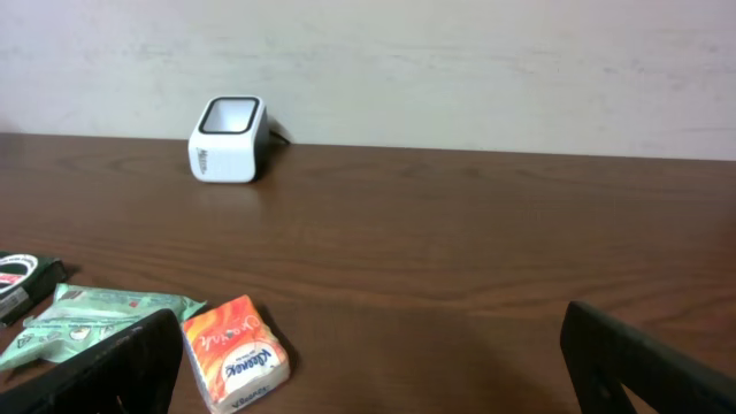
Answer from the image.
fingertips to the green Zam-Buk box near (31,274) along approach axis (cm)	19
tool tip to the orange packet near (238,358) (cm)	18
the mint-green pouch near (90,312) fingertip range (cm)	27
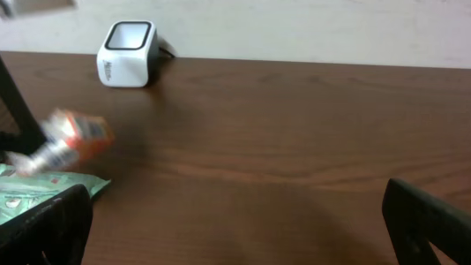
fingertips to the mint-green pouch near (14,193) along approach axis (cm)	14
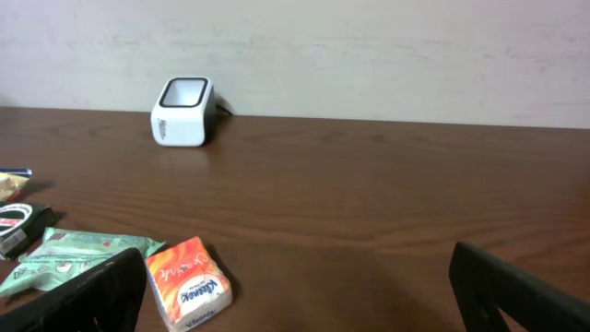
fingertips to the orange packet near (191,287) along approach axis (cm)	10
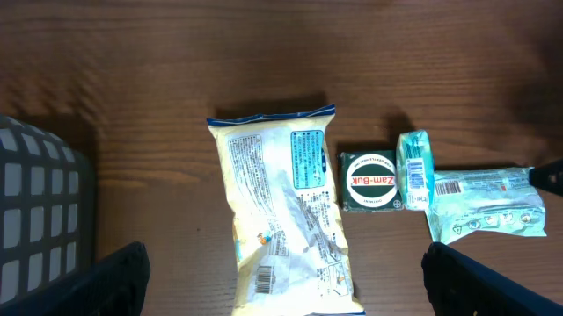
fingertips to the grey basket near (47,181) along approach axis (cm)	13
